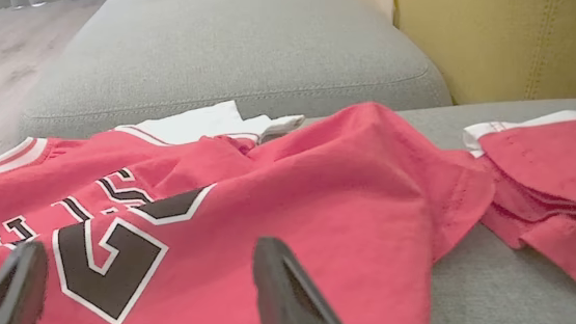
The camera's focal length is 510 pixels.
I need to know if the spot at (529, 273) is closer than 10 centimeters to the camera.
no
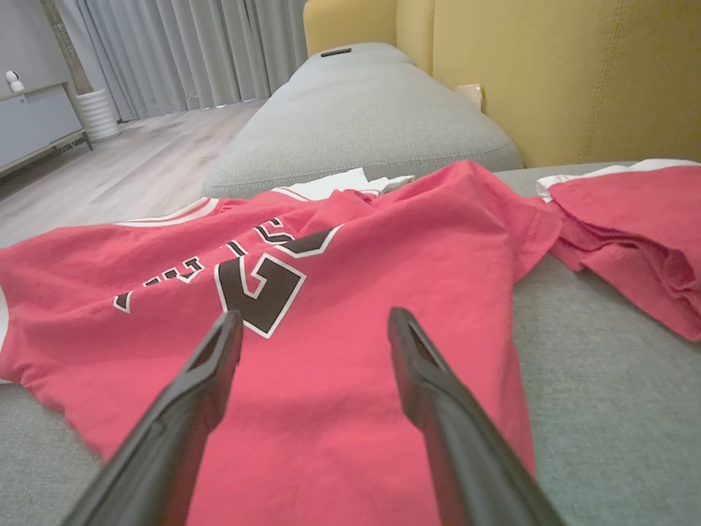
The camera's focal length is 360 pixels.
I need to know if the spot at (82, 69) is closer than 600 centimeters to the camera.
yes
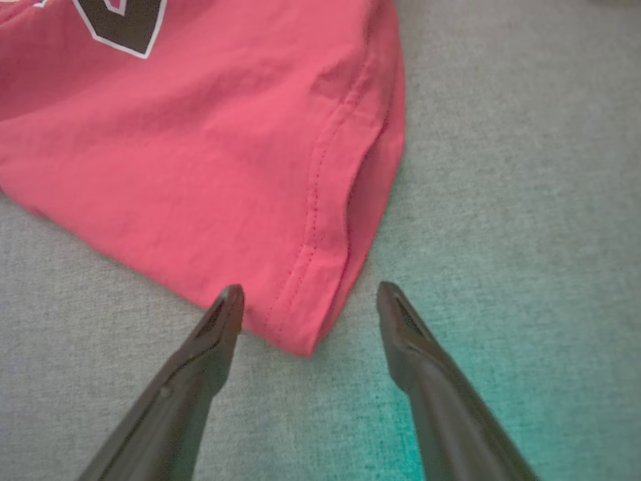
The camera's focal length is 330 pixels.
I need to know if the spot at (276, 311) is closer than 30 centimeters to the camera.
yes
